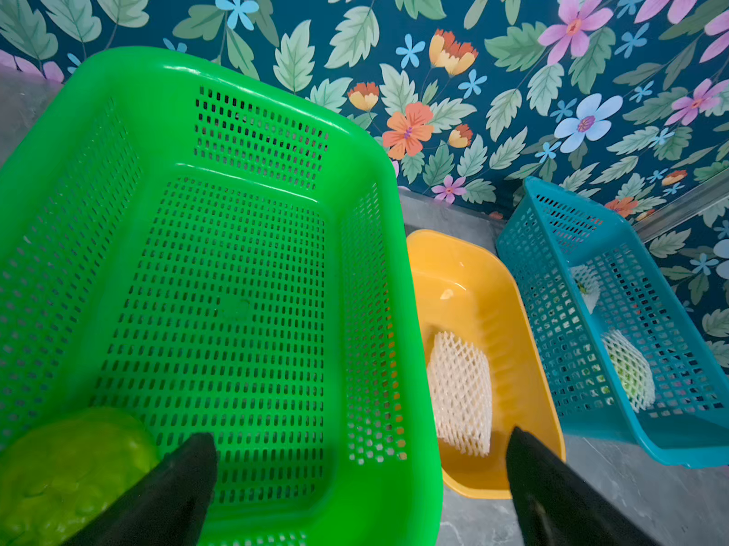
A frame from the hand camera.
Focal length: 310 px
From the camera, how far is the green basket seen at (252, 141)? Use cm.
32.4 centimetres.
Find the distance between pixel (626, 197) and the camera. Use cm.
58.2 centimetres.
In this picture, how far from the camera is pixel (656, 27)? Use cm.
35.3 centimetres.
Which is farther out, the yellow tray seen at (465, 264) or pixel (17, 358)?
The yellow tray seen at (465, 264).
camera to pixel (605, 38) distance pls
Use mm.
359 millimetres.
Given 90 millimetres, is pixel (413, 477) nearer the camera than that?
No.
